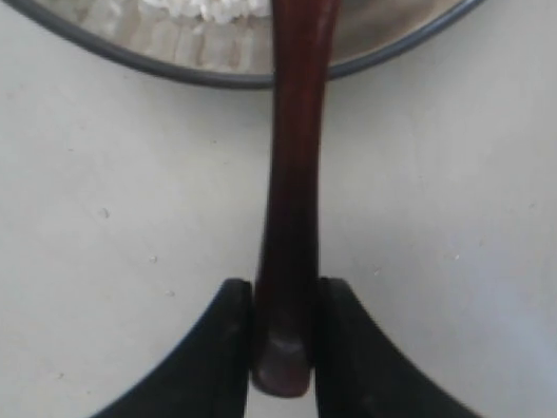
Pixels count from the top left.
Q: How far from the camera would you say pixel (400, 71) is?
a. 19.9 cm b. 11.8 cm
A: a.
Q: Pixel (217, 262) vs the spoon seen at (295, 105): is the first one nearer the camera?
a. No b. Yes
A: a.
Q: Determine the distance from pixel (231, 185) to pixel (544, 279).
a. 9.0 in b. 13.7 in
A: a.
